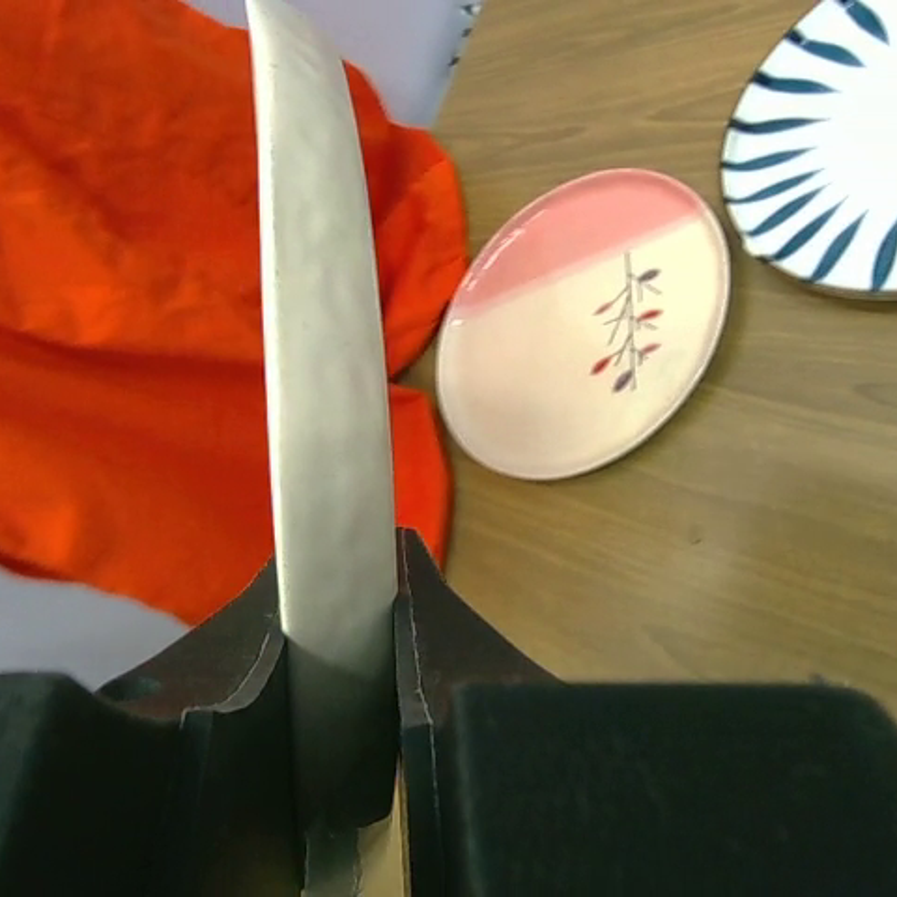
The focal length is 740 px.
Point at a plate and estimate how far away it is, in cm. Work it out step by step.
Location: (585, 318)
Edge pixels: (462, 447), (705, 203)
Size in pixels = √((705 - 462)² + (447 - 203)²) = 344 px
True size ≈ 20.8 cm
Depth = focal length · true size / size in pixels = 740 · 20.8 / 344 = 44.7 cm
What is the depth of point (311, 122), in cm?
9.6
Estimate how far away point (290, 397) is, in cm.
8.6
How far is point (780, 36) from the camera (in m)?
0.436
